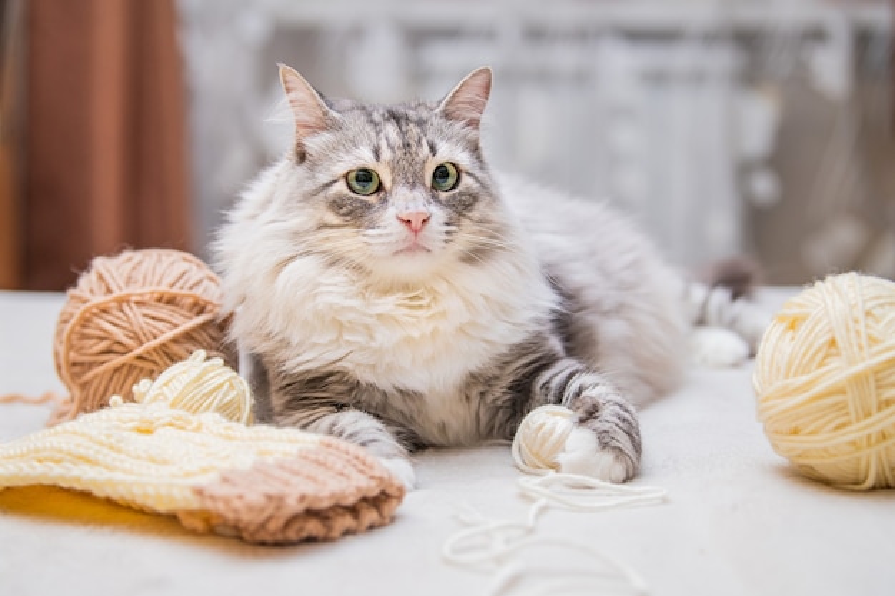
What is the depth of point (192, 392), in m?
0.550
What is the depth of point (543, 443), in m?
0.527
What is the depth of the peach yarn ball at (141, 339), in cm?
60.3
